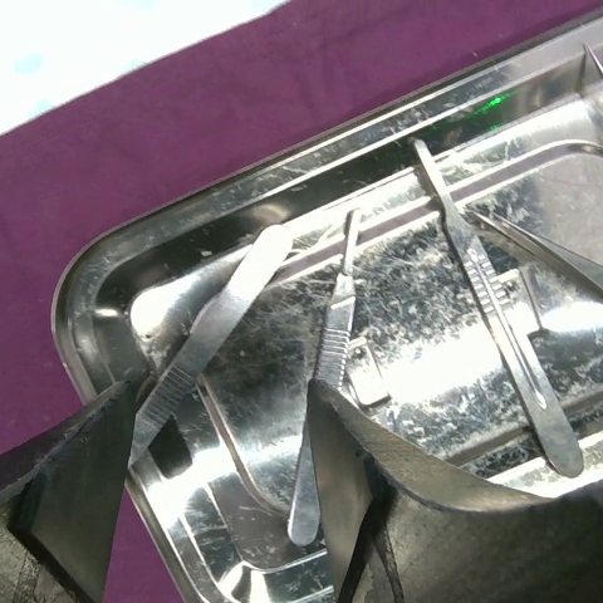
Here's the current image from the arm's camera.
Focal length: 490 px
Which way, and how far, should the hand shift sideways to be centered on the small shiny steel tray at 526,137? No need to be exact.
Maybe 11 cm right.
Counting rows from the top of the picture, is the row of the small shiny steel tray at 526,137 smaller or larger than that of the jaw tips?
The row number is smaller for the small shiny steel tray at 526,137.
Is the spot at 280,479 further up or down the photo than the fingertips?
The spot at 280,479 is further down in the photo.
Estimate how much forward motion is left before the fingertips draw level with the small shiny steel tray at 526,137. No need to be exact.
7 cm.
